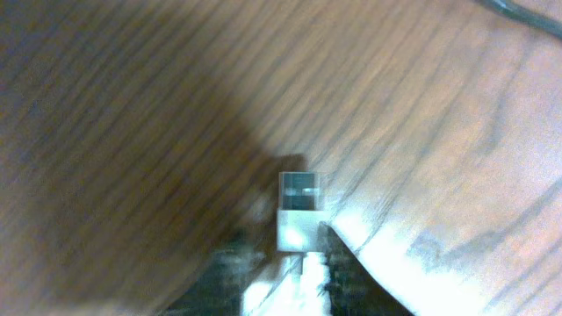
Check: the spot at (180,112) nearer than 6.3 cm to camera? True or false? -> false
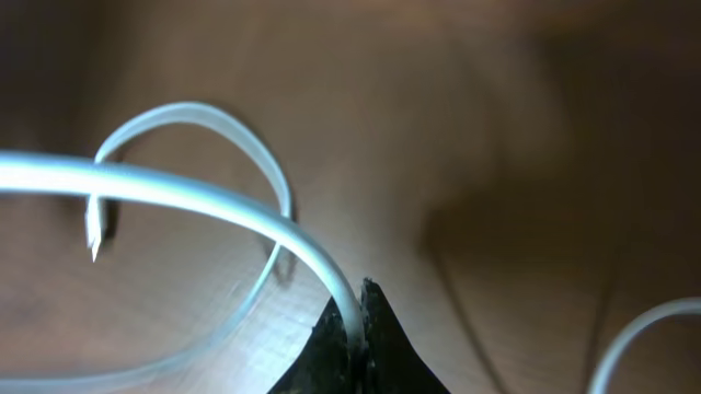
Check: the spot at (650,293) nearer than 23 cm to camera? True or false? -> true
